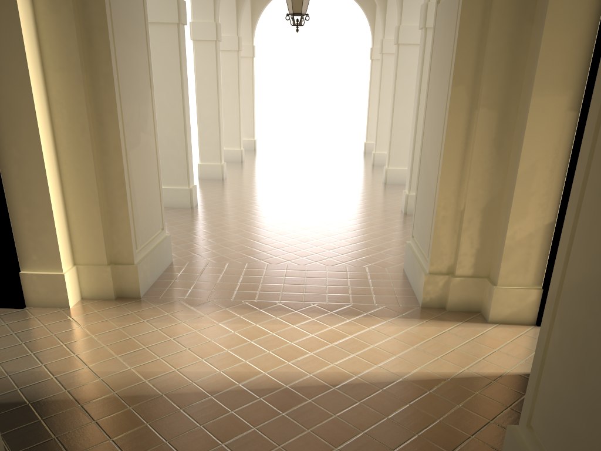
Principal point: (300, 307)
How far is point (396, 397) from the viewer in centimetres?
448

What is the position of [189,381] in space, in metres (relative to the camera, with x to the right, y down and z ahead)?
(-1.00, 0.67, 4.65)

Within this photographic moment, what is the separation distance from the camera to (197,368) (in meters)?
4.87

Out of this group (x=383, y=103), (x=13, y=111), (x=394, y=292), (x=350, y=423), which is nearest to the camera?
(x=350, y=423)

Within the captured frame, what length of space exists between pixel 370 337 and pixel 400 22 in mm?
10888

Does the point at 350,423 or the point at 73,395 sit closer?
the point at 350,423

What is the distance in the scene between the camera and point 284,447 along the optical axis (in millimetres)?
3824

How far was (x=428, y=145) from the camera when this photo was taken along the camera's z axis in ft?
21.3

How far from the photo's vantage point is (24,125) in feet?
17.6

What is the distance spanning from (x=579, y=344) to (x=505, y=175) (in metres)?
3.54

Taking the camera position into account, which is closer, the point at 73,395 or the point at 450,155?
the point at 73,395

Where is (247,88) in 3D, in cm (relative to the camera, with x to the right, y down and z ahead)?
(-214, -892, 2094)

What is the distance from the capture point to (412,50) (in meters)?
13.3

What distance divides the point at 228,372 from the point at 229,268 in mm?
3002

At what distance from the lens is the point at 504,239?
18.6ft

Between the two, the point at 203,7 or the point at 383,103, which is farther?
the point at 383,103

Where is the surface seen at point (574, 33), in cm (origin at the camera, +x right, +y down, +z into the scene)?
(258, -258, 484)

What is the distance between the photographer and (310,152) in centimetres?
2132

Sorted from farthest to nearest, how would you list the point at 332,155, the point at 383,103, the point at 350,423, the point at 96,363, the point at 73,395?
the point at 332,155 → the point at 383,103 → the point at 96,363 → the point at 73,395 → the point at 350,423

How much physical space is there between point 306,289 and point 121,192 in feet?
8.42

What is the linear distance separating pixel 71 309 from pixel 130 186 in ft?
5.29

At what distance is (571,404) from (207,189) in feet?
38.7

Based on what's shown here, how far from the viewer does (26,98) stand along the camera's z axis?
17.2 feet
